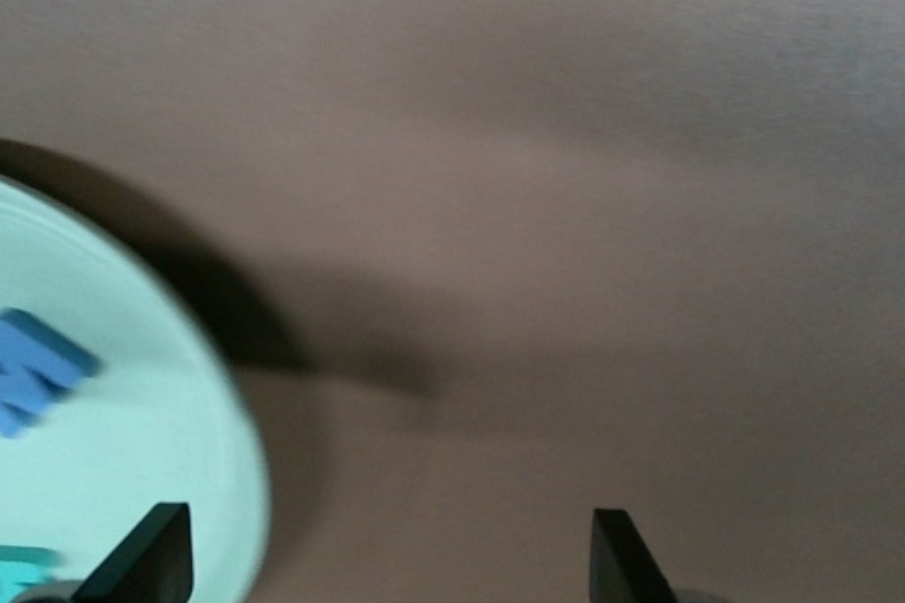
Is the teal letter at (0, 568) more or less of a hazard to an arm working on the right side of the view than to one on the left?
less

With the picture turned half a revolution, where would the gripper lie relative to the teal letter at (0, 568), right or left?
left

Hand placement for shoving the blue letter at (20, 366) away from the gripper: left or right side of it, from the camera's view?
right

